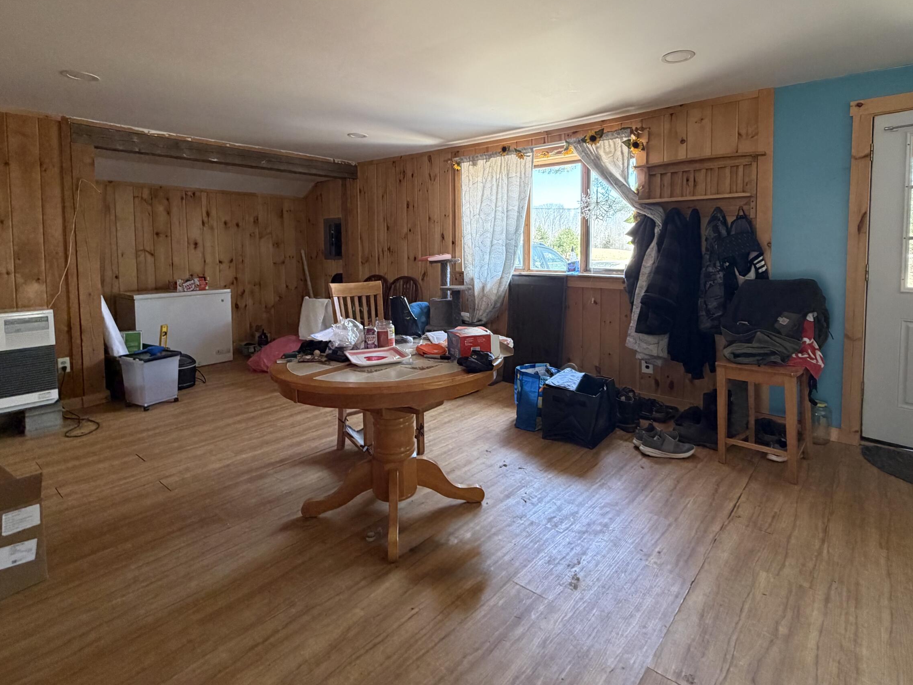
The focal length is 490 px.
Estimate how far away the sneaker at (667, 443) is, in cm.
297.9
